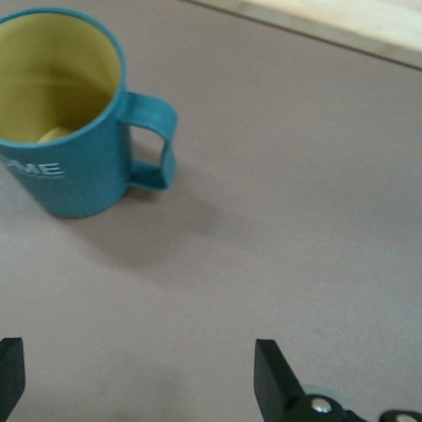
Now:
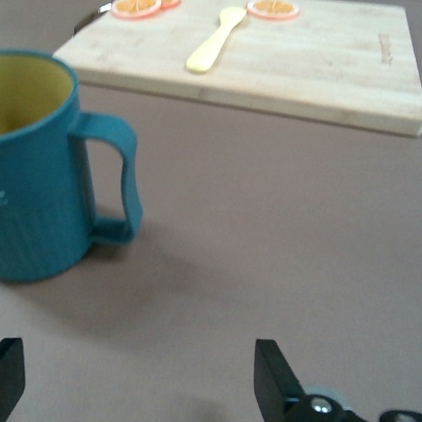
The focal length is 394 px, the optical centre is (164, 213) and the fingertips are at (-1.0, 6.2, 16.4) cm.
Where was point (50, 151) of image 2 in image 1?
[101, 138]
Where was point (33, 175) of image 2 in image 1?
[87, 158]
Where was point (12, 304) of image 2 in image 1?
[63, 236]
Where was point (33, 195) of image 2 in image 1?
[86, 170]
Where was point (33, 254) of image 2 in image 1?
[82, 201]
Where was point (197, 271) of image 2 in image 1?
[221, 216]
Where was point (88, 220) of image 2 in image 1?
[127, 170]
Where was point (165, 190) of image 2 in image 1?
[196, 128]
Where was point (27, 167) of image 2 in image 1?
[83, 154]
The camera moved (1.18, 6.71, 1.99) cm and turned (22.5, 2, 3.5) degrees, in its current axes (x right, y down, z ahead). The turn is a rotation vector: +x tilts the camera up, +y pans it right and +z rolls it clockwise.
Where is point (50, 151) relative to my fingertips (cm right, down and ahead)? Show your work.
Match in image 1: (101, 138)
Lens distortion: small
Corrected for the turn = (101, 138) rotated by (-22.5, -2, -3.5) degrees = (87, 299)
Shift in y = 299 − 151 = 148 px
Pixels from centre = 299 − 213 = 86 px
Depth = (focal length × move down − pixels from centre × move ahead) / shift = (394 × 6.71 − 86 × 1.99) / 148 = (2643.74 − 171.14) / 148 = 2472.6 / 148 = 16.7 cm
Right of the camera = (x − centre x) × depth / focal length = (50 − 164) × 16.7 / 394 = -4.8 cm
Down from the camera = (y − centre y) × depth / focal length = (151 − 213) × 16.7 / 394 = -2.6 cm
Offset = (right, down, depth) − fingertips = (-4.8, -2.6, 16.7) − (-1.0, 6.2, 16.4) = (-3.8, -8.8, 0.3) cm
Between the fingers? no
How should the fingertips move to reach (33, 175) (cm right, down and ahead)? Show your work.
Match in image 1: (87, 158)
Lens distortion: small
Corrected for the turn = (87, 158) rotated by (-22.5, -2, -3.5) degrees = (72, 321)
Shift in y = 321 − 175 = 146 px
Pixels from centre = 321 − 213 = 108 px
Depth = (focal length × move down − pixels from centre × move ahead) / shift = (394 × 6.71 − 108 × 1.99) / 146 = (2643.74 − 214.92) / 146 = 2428.82 / 146 = 16.6 cm
Right of the camera = (x − centre x) × depth / focal length = (33 − 164) × 16.6 / 394 = -5.5 cm
Down from the camera = (y − centre y) × depth / focal length = (175 − 213) × 16.6 / 394 = -1.6 cm
Offset = (right, down, depth) − fingertips = (-5.5, -1.6, 16.6) − (-1.0, 6.2, 16.4) = (-4.5, -7.8, 0.2) cm
Between the fingers? no
